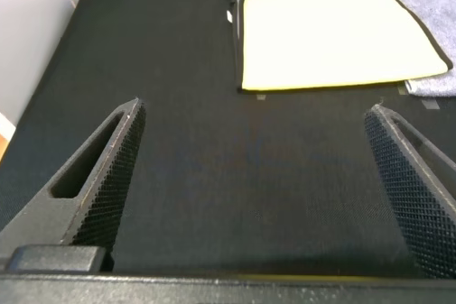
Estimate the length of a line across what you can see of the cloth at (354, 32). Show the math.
Physical span ≈ 30.1 cm
Endpoints: (242, 42), (421, 27)
Apparent span = √((421 − 242)² + (42 − 27)²) = 180 px
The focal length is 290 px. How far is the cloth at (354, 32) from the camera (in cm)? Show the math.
Distance = focal length × physical span ÷ apparent span = 290 × 30.1 ÷ 180 = 48.5 cm
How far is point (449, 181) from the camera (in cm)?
8.4
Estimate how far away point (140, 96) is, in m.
0.447
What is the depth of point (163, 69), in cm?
48.6
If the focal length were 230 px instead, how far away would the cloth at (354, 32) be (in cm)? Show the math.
Distance = focal length × physical span ÷ apparent span = 230 × 30.1 ÷ 180 = 38.5 cm
